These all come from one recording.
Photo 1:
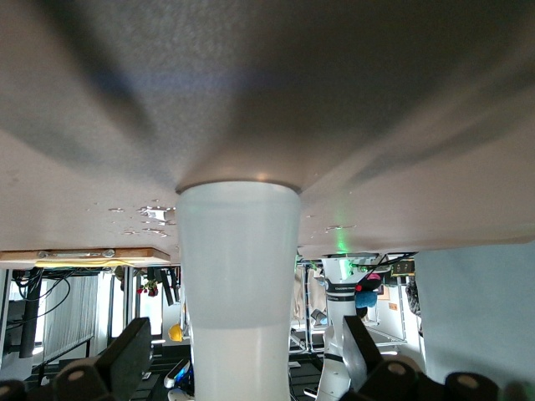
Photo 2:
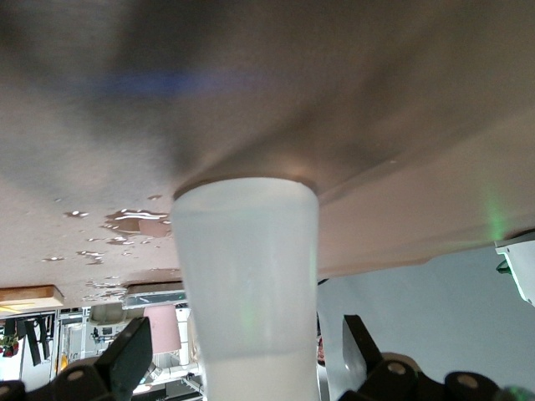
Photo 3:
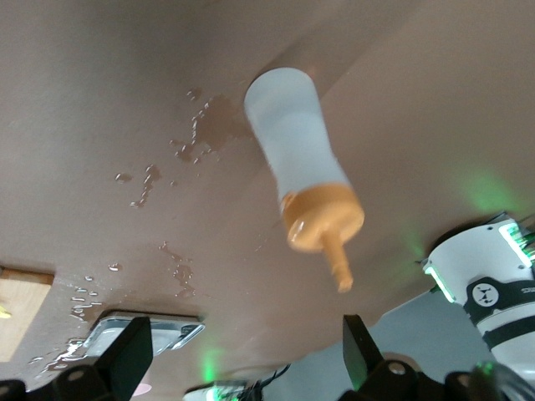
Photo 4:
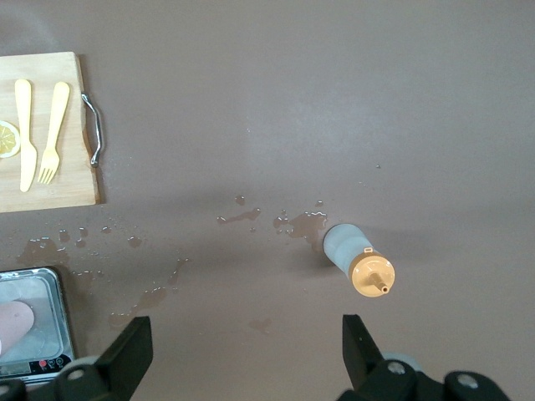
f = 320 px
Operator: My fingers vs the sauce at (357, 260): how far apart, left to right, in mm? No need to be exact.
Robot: 122 to the right
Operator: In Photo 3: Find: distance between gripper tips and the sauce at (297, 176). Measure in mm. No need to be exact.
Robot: 100
